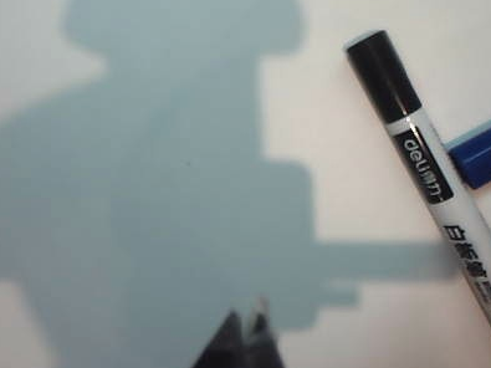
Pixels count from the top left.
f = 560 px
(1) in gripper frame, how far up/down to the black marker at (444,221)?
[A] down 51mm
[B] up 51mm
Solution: A
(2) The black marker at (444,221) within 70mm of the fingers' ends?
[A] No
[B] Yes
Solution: A
